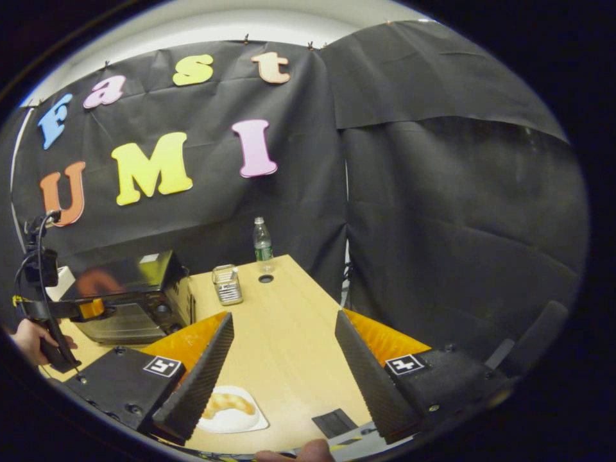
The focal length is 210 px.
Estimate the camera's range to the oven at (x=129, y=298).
28.1 cm
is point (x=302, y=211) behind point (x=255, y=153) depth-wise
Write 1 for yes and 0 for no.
1
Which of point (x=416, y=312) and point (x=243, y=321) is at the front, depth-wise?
point (x=243, y=321)
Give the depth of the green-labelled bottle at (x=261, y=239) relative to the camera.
72.3 cm
